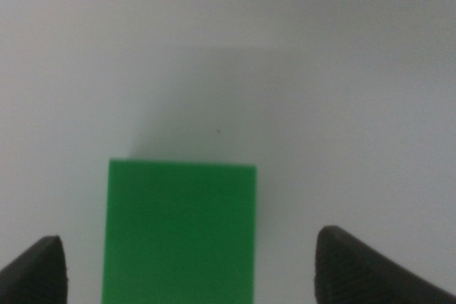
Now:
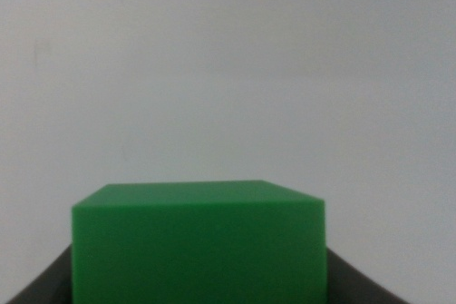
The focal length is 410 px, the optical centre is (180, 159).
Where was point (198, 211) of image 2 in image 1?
moved
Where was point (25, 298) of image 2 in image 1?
on the gripper
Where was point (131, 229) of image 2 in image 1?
moved
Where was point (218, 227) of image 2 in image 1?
moved
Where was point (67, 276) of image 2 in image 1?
on the gripper
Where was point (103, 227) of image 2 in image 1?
moved
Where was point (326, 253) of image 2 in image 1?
on the gripper
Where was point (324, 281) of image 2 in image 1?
on the gripper
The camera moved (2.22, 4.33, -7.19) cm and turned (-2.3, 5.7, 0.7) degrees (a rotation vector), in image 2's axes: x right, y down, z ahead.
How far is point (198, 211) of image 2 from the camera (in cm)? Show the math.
Same point in image 1: it moved, so can't triangulate
Depth ≈ 9.3 cm
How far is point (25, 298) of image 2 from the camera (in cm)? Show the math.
Same point in image 1: it moves with the camera, so can't triangulate
Depth ≈ 8.4 cm
